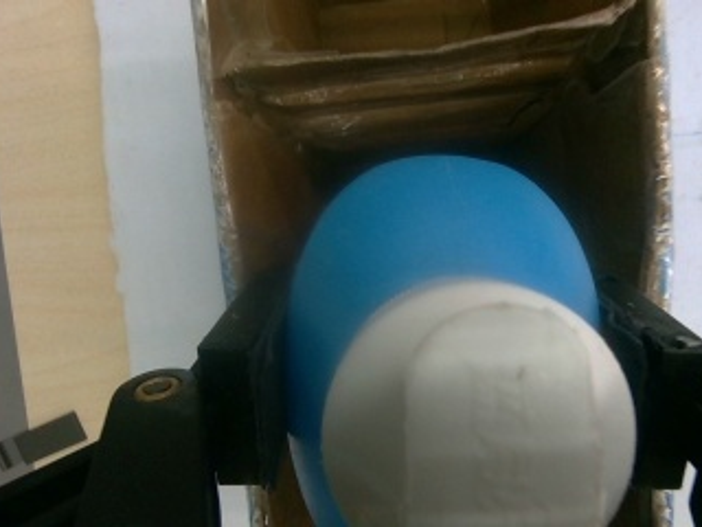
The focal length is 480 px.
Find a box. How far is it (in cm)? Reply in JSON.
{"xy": [354, 82], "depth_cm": 13.4}
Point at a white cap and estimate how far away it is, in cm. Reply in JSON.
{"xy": [479, 422], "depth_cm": 5.4}
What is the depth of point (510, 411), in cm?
5.4
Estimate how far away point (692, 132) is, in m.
0.27
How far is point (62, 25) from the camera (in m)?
0.29
